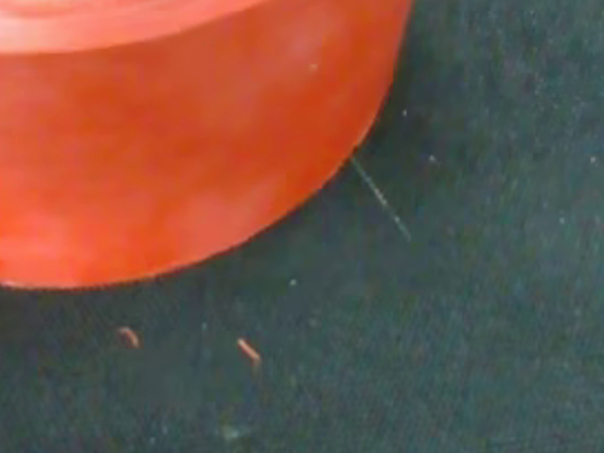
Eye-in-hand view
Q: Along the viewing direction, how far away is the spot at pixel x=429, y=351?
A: 16.1 cm
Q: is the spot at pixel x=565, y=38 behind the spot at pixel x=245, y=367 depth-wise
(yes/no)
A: yes
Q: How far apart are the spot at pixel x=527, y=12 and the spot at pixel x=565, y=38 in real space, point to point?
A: 0.6 cm
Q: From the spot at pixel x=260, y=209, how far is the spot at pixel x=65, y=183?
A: 3.0 cm
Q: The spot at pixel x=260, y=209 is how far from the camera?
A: 16.1 cm
